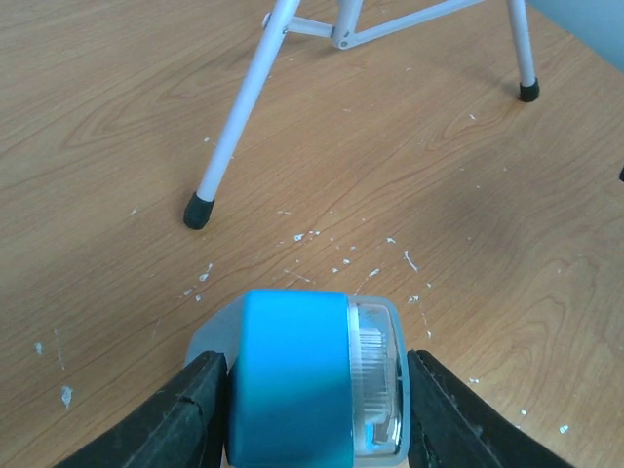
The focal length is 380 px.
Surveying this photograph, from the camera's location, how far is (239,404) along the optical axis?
7.2cm

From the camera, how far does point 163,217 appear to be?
0.306 m

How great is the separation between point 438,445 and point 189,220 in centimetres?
26.7

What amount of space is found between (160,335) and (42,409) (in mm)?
80

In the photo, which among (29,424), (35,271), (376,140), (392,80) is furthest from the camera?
(392,80)

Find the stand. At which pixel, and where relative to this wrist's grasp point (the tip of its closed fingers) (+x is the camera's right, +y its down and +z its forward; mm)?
(239, 128), offset (-50, -109, 171)

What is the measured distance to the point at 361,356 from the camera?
0.275 feet

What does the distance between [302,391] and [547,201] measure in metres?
0.385

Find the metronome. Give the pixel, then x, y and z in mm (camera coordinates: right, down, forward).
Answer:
[293, 381], at (-3, 30, 79)

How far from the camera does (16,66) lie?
13.64 inches

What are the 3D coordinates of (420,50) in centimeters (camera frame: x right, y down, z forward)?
(13.1, -21.6, 44.3)

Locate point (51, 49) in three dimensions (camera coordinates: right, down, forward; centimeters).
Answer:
(-24.7, -17.8, 36.1)

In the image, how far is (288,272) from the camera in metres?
0.302

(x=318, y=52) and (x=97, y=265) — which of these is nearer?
(x=97, y=265)

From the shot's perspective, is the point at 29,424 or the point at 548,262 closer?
the point at 29,424

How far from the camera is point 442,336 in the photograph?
0.299 meters

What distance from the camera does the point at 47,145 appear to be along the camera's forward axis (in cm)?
31.7

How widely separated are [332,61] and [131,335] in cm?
33.3

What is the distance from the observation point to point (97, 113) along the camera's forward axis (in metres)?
0.338
